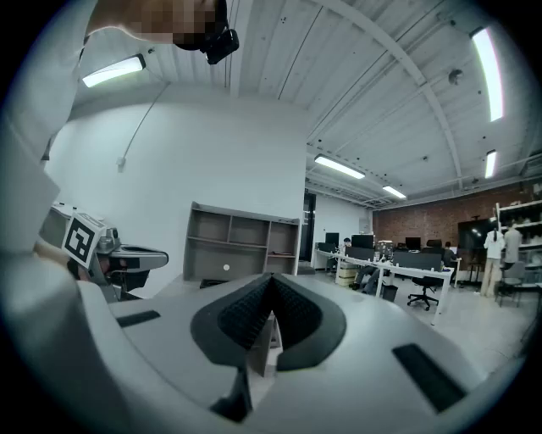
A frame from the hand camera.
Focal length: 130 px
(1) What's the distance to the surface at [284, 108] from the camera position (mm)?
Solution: approximately 1397 millimeters
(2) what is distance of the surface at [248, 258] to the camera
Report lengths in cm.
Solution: approximately 106.0 centimeters
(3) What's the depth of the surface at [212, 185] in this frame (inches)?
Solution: approximately 42.2 inches
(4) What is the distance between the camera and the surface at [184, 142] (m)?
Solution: approximately 1.042 meters
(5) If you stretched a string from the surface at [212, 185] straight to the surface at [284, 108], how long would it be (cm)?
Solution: approximately 136.4 centimeters
